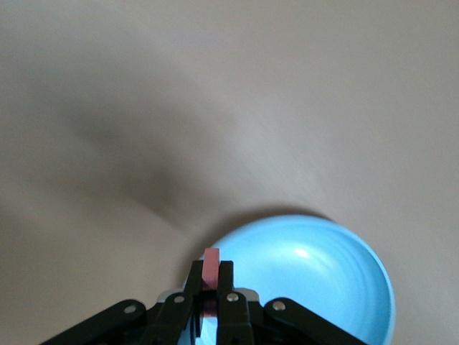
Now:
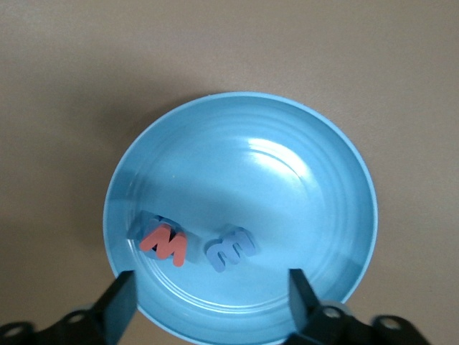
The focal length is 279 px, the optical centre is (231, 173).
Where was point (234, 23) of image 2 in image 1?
[326, 162]
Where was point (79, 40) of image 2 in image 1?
[208, 141]
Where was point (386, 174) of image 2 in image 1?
[400, 296]
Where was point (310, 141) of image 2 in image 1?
[356, 263]
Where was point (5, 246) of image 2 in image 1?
[83, 281]
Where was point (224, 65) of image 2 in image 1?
[309, 189]
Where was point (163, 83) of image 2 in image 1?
[261, 189]
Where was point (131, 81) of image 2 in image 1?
[237, 182]
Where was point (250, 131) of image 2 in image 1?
[314, 243]
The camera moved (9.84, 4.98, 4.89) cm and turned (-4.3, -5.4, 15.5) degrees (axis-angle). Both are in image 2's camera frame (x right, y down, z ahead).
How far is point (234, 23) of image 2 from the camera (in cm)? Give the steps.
Match in image 1: (326, 162)
Lens distortion: small
Without the rotation = (326, 162) rotated by (4.3, 5.4, -15.5) degrees = (347, 110)
Parallax in x = 347 − 234 = 113 px
Pixels from centre = 347 − 231 = 116 px
Depth = (focal length × move right − pixels from centre × move ahead) ÷ parallax = (279 × 9.84 − 116 × 4.89) ÷ 113 = (2745.36 − 567.24) ÷ 113 = 2178.12 ÷ 113 = 19.3 cm
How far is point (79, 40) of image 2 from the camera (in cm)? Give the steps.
Match in image 1: (208, 141)
Lens distortion: small
Without the rotation = (208, 141) rotated by (4.3, 5.4, -15.5) degrees = (223, 124)
Parallax in x = 223 − 79 = 144 px
Pixels from centre = 223 − 231 = -8 px
Depth = (focal length × move right − pixels from centre × move ahead) ÷ parallax = (279 × 9.84 − (-8) × 4.89) ÷ 144 = (2745.36 − (-39.12)) ÷ 144 = 2784.48 ÷ 144 = 19.3 cm
